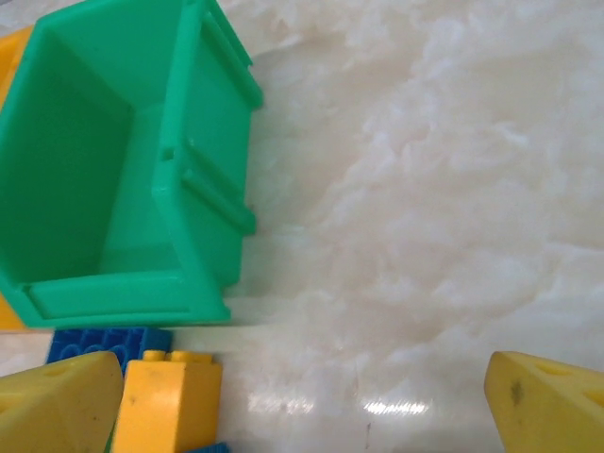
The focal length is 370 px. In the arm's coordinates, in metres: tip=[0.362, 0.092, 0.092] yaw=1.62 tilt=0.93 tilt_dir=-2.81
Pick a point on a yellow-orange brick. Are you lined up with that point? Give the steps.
Yellow-orange brick: pixel (170, 396)
Spot straight below the gripper: (369, 382)
Error right in the image: about -0.080 m
Error up in the image: about -0.006 m
Image right, in the arm's axes = (cos(yaw), sin(yaw)) = (cos(1.62), sin(1.62)) = (-0.049, 0.999)
Image up, in the arm's axes = (-sin(yaw), cos(yaw)) = (-0.999, -0.049)
Move = error right * image right + error up * image up = -0.080 * (-0.049, 0.999) + (-0.006) * (-0.999, -0.049) = (0.010, -0.080) m
Target = tip + move = (0.362, 0.092) + (0.010, -0.080) = (0.372, 0.012) m
Distance to move = sqrt(0.010^2 + (-0.080)^2) = 0.081 m
Lined up (within 0.02 m)? 0.081 >= 0.02, so no
